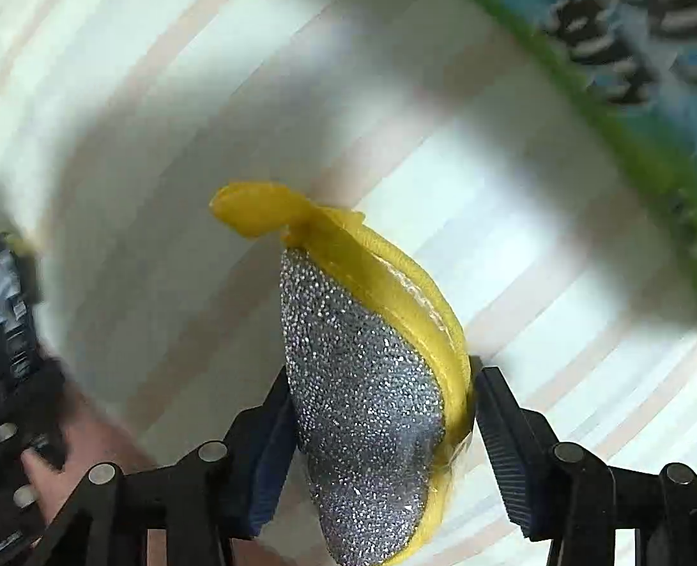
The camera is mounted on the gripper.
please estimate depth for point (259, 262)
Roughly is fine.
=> 13 cm
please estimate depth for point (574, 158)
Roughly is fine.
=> 11 cm
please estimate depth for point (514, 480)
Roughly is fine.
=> 7 cm
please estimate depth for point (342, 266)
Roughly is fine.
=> 10 cm
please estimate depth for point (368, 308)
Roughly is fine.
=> 10 cm
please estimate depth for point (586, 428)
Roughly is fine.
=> 14 cm
